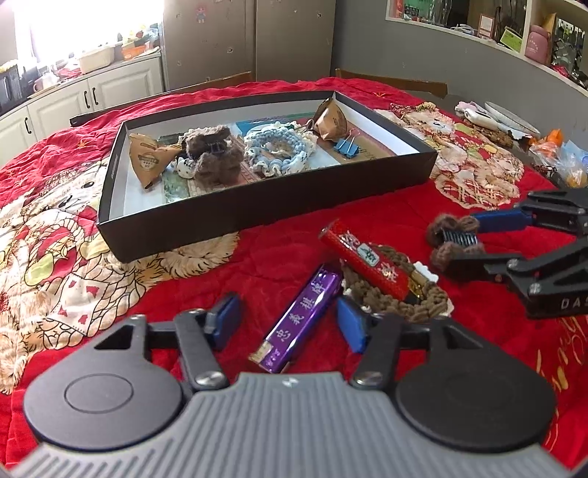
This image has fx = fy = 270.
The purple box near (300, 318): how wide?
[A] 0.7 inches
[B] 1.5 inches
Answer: [A]
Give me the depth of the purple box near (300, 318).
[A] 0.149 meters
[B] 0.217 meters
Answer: [A]
